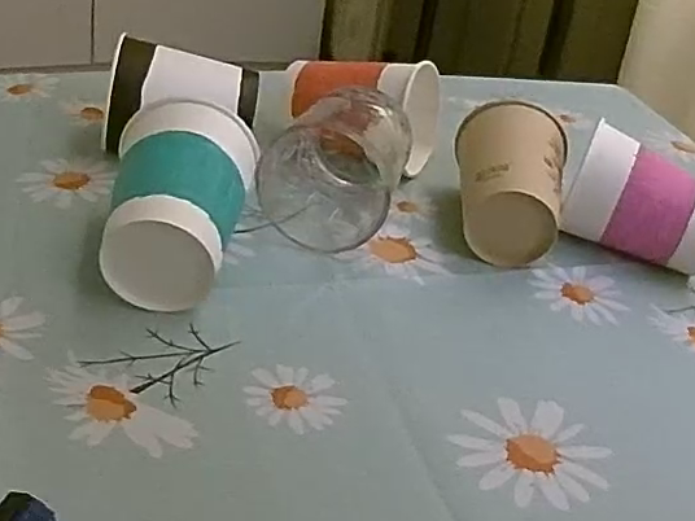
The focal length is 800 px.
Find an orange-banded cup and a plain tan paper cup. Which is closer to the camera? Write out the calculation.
Orange-banded cup: at (418, 99), depth ≈ 49.3 cm
Plain tan paper cup: at (510, 200), depth ≈ 41.7 cm
Depths: 41.7 < 49.3
Closer to the camera: plain tan paper cup
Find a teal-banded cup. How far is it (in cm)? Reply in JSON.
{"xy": [169, 217], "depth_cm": 33.5}
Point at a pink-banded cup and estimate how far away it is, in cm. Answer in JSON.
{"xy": [643, 213], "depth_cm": 44.0}
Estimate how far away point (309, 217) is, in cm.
44.9
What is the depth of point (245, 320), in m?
0.369
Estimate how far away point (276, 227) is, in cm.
43.8
